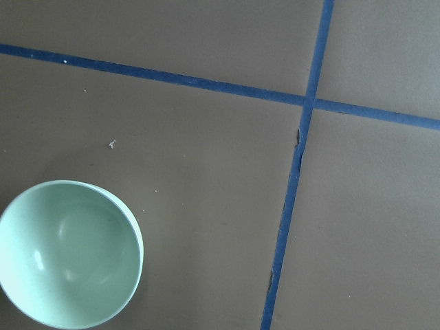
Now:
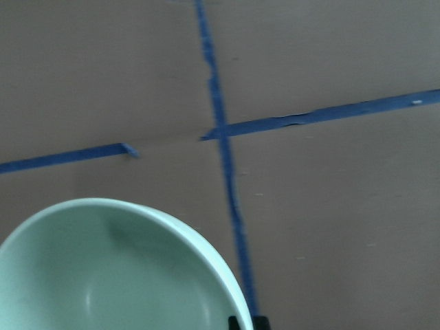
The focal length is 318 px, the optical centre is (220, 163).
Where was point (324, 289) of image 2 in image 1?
out of view
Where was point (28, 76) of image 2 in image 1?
out of view
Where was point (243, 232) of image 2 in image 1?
out of view
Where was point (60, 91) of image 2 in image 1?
out of view
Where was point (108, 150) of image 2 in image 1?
out of view
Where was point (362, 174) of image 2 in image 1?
[16, 102]
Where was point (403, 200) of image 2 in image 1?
[38, 128]
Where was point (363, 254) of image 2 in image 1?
[2, 159]
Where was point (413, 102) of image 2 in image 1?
[63, 61]
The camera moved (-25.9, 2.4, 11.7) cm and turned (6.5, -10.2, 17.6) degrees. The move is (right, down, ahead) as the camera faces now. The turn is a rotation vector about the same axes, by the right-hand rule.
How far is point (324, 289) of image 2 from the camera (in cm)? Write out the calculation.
Same point in image 1: out of view, so can't triangulate
Depth by eye ≈ 24.8 cm
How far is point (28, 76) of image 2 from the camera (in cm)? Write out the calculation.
Same point in image 1: out of view, so can't triangulate
Depth by eye ≈ 30.2 cm
